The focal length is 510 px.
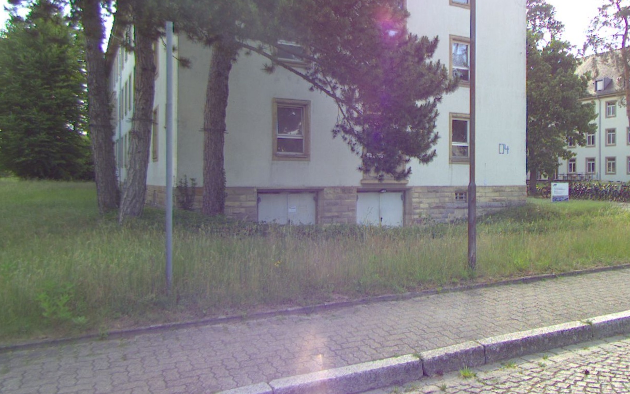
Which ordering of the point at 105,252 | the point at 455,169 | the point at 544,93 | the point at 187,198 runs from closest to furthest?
the point at 105,252 < the point at 187,198 < the point at 455,169 < the point at 544,93

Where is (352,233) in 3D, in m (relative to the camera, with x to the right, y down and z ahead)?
(0.73, 0.66, 9.85)

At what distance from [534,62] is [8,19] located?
113 feet

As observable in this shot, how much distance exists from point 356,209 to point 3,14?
14423 mm

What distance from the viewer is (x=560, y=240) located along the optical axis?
363 inches

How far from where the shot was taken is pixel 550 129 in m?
38.1

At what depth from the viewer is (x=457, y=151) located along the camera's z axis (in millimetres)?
26933

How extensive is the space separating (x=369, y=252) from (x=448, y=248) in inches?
46.7

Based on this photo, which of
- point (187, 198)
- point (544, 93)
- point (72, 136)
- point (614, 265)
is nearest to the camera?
point (614, 265)

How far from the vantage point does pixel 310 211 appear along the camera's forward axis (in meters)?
20.5

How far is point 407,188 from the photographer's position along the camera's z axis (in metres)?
22.0

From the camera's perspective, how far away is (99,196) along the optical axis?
565 inches

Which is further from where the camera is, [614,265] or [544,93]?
[544,93]

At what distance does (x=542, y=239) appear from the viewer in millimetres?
8164

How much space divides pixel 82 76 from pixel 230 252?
355 inches

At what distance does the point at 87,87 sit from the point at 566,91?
31.6m

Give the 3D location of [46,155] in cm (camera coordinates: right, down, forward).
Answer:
(-2243, -345, 4537)

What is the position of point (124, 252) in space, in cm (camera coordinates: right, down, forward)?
(-230, 64, 655)

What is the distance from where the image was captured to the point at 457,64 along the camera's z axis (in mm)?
23161

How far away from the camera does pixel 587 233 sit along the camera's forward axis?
985 centimetres

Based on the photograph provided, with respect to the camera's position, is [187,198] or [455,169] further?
[455,169]

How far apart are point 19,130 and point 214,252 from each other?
141 feet

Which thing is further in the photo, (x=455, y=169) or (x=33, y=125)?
(x=33, y=125)
